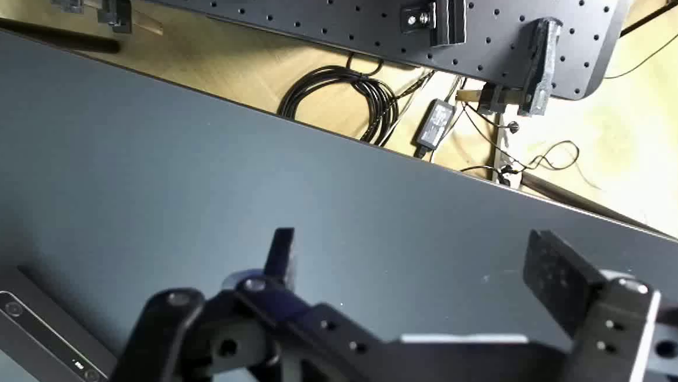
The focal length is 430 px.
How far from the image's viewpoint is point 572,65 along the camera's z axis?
0.51 metres

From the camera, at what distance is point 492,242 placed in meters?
0.55

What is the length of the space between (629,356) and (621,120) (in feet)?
4.90

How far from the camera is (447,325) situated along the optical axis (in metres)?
0.58

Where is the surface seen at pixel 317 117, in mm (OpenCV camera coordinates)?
(-67, -223, 1306)

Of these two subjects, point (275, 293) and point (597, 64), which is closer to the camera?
point (275, 293)

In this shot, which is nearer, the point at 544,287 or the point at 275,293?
the point at 275,293

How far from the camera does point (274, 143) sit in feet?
1.65

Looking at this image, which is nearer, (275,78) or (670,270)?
(670,270)

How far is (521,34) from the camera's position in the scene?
0.50m

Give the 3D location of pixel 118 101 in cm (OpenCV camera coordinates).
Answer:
(-24.8, -10.1, 48.1)

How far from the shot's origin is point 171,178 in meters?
0.51

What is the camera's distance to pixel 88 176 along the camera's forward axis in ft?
1.64

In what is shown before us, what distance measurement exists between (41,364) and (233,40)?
1000 millimetres

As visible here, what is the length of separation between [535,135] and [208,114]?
1126mm

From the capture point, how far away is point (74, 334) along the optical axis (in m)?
0.53

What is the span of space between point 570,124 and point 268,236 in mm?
1148
